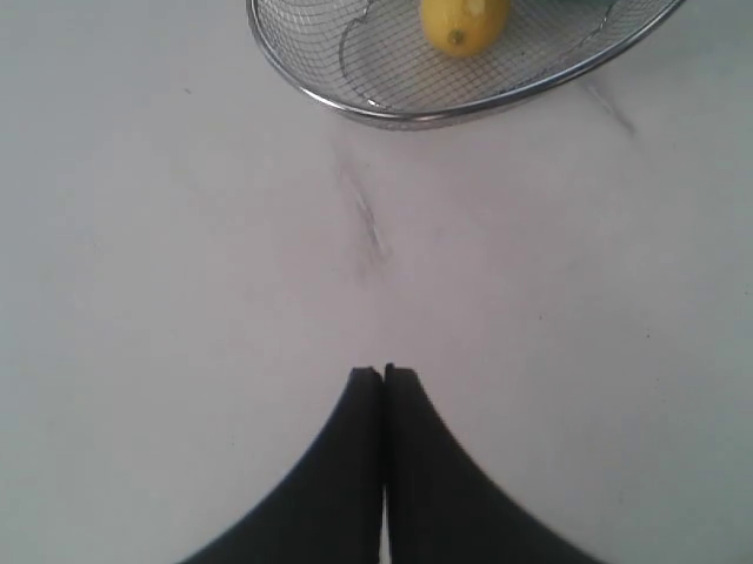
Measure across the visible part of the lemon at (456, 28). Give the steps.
Physical size ≈ 5.0 cm
Opposite edges: (422, 28), (502, 28)
Apparent size = 502 - 422 = 80 px
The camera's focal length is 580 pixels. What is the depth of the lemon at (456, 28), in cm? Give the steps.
Distance from the camera = focal length · physical size / apparent size = 580 · 5.0 / 80 = 36.2 cm
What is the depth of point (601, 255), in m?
0.340
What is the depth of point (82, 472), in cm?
29.9
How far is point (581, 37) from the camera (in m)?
0.397
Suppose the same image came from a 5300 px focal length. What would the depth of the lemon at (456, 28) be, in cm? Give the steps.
Distance from the camera = focal length · physical size / apparent size = 5300 · 5.0 / 80 = 331.2 cm
